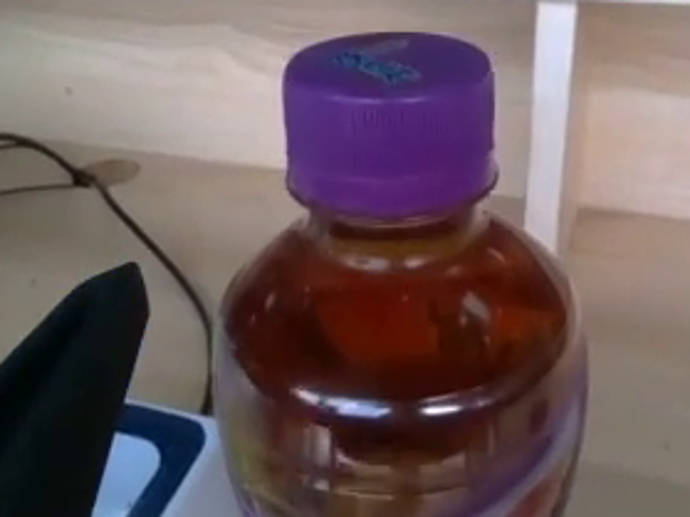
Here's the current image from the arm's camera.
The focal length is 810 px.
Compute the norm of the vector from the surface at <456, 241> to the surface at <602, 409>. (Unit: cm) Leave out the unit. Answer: 27.9
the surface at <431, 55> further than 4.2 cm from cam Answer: yes
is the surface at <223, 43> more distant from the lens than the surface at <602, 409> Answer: yes
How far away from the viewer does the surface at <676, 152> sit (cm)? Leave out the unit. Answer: 46.0
